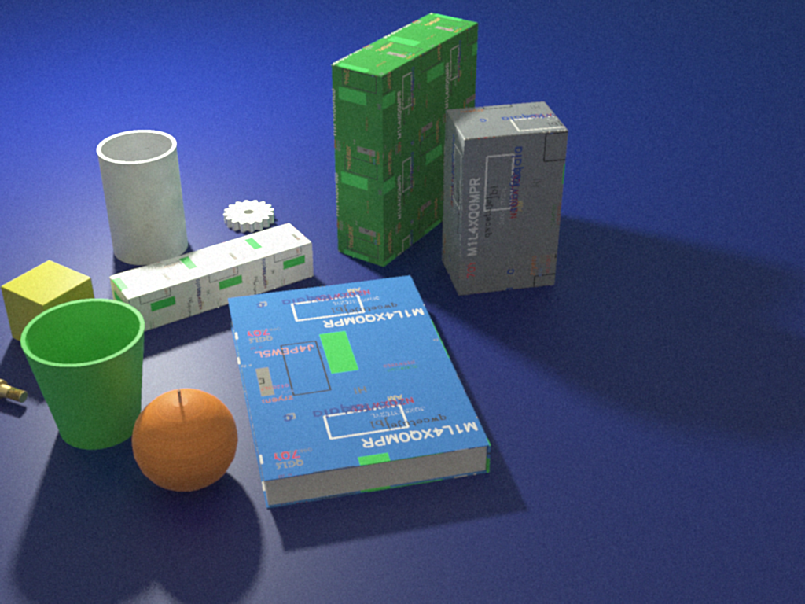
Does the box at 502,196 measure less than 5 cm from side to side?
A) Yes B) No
B

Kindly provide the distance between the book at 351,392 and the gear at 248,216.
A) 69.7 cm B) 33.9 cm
B

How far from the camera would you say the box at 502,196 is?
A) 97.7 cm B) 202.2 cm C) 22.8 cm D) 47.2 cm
A

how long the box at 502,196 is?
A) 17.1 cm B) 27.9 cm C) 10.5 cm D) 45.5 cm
A

